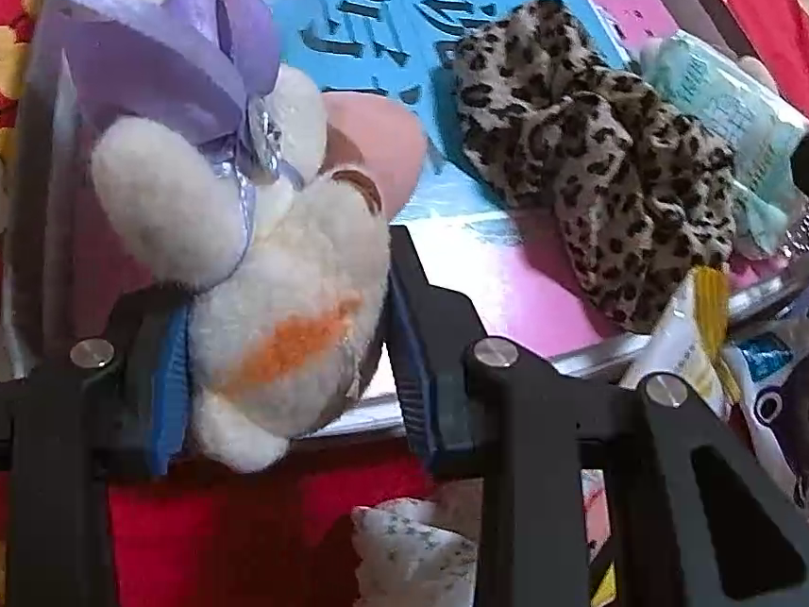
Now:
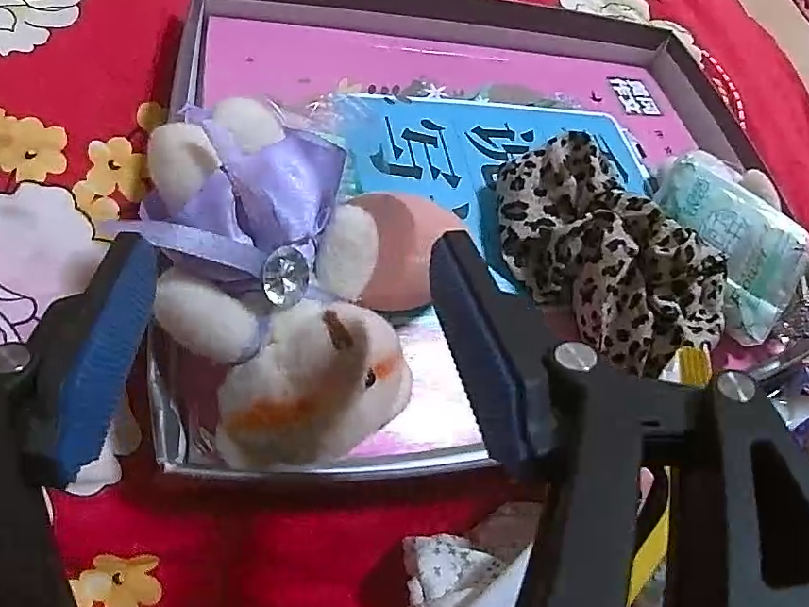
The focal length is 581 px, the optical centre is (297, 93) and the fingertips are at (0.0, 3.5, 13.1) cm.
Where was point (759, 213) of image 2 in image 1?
[764, 102]
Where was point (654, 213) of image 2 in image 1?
[648, 96]
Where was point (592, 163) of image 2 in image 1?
[568, 35]
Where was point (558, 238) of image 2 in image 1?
[531, 127]
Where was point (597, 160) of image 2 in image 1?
[573, 31]
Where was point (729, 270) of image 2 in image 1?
[736, 166]
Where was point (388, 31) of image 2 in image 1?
out of view
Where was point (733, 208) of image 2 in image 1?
[735, 94]
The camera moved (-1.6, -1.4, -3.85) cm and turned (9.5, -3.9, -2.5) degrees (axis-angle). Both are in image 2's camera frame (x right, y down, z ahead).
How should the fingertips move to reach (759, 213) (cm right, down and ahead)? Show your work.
Match in image 1: (764, 102)
Lens distortion: too large to triangulate
Depth by eye ≈ 17.9 cm
Right of the camera ≈ 19.0 cm
Down from the camera ≈ 5.0 cm
From the fingertips = (right, down, depth) − fingertips = (19.0, 5.0, 17.9) − (0.0, 3.5, 13.1) = (19.0, 1.5, 4.8) cm
If I closed now, would that point be between the fingertips? no
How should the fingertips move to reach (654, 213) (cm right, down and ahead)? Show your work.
Match in image 1: (648, 96)
Lens distortion: too large to triangulate
Depth by eye ≈ 18.2 cm
Right of the camera ≈ 13.2 cm
Down from the camera ≈ 4.5 cm
From the fingertips = (right, down, depth) − fingertips = (13.2, 4.5, 18.2) − (0.0, 3.5, 13.1) = (13.2, 1.0, 5.1) cm
If I closed now, would that point be between the fingertips? no
